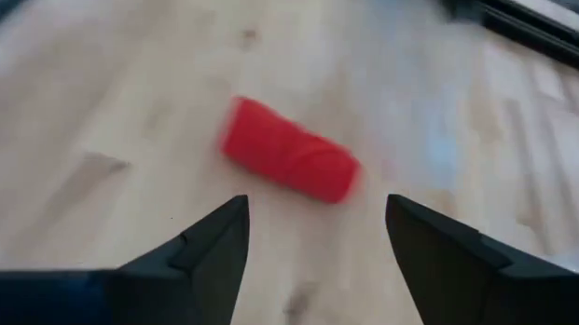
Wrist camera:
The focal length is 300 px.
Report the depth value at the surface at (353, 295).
228 millimetres
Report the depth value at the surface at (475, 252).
66 millimetres
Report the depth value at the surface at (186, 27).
295 millimetres
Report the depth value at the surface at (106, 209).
205 millimetres
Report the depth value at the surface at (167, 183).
225 millimetres
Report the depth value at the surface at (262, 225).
232 millimetres
